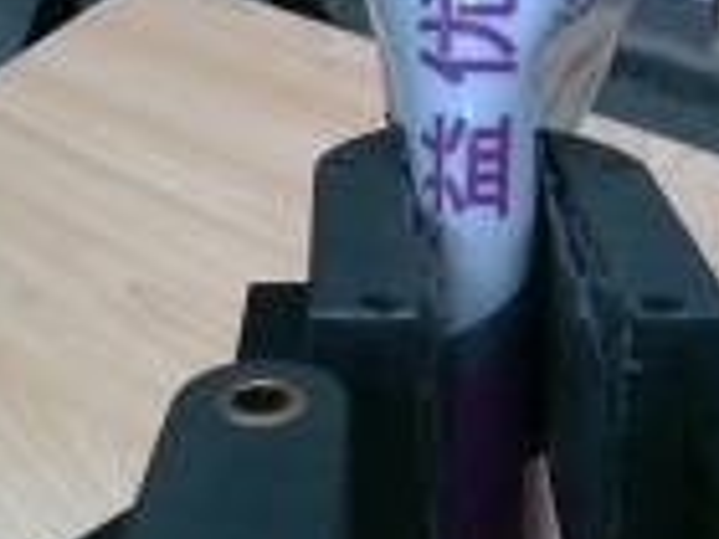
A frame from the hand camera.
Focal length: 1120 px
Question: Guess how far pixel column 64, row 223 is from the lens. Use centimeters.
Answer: Pixel column 64, row 223 is at a depth of 46.7 centimeters.

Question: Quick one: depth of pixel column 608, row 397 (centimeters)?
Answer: Pixel column 608, row 397 lies at roughly 7.8 centimeters from the camera.

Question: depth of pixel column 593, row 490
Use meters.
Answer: The distance between the lens and pixel column 593, row 490 is 0.082 meters.

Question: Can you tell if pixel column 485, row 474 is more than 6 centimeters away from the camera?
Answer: Yes

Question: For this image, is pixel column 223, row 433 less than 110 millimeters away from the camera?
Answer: Yes

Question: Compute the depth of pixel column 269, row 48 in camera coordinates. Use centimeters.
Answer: In camera coordinates, pixel column 269, row 48 has a depth of 54.6 centimeters.

